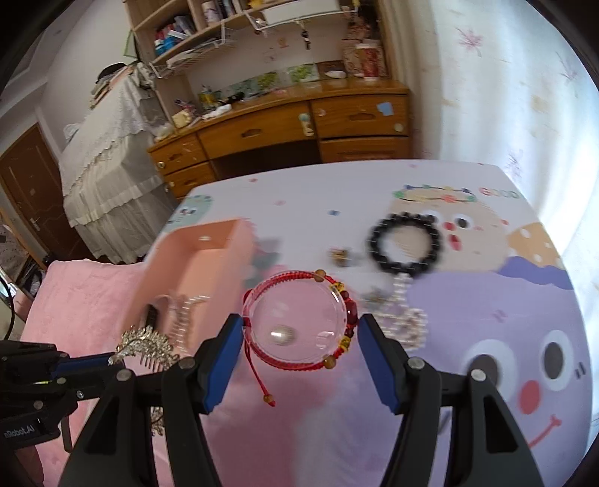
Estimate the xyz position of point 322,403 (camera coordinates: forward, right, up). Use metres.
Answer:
(0.159, 0.018, -0.117)

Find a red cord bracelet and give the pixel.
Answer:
(337, 296)

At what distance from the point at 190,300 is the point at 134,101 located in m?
1.273

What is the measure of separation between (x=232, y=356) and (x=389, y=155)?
2.801 ft

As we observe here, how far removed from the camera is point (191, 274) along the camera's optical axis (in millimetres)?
288

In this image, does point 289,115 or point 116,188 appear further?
point 116,188

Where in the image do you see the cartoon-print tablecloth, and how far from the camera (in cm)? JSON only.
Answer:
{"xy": [487, 300], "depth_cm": 17.0}

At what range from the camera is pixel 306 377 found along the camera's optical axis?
17.6 centimetres

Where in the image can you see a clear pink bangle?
(296, 322)

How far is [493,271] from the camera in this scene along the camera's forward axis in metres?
0.185

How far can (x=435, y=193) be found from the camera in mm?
282

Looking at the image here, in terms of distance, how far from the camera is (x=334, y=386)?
0.166m

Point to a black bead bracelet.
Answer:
[406,244]

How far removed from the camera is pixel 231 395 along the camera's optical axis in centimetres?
17.7

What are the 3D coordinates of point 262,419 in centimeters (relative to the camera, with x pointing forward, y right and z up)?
(15.8, -3.2, -13.6)

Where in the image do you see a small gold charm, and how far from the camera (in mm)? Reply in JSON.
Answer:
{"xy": [341, 257], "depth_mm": 233}

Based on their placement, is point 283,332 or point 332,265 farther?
point 332,265

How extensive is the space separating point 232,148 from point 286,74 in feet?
1.989

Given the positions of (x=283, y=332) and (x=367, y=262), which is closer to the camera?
(x=283, y=332)

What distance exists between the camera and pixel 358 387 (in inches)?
6.30

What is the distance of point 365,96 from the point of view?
591 mm

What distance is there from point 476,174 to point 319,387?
15.82 inches
